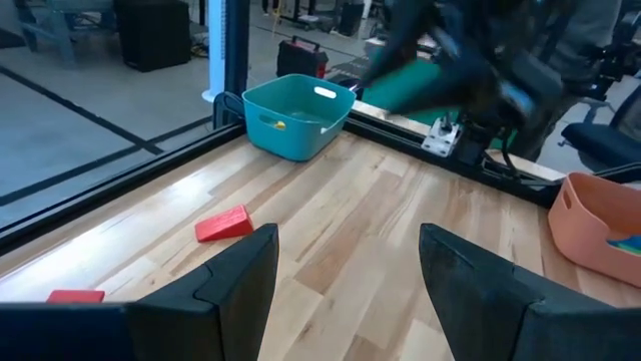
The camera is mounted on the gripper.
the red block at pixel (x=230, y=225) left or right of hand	Left.
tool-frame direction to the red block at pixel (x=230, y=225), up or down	Down.
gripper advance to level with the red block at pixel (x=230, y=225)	23 centimeters.
